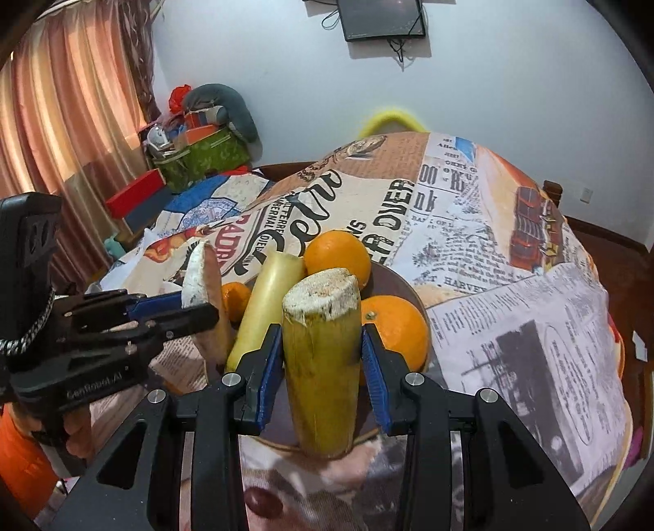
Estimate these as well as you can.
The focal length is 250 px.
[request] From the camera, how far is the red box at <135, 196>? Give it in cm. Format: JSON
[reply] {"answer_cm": 83.8}
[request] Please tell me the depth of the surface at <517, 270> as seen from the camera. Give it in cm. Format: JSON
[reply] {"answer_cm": 23.1}
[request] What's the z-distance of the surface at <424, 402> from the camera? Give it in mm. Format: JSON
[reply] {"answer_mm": 64}
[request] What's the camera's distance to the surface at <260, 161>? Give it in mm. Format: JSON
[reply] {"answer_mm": 1650}
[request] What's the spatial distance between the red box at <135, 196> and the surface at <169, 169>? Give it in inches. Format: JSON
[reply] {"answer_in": 26.1}
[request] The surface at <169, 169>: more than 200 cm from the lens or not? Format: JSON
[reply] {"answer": false}
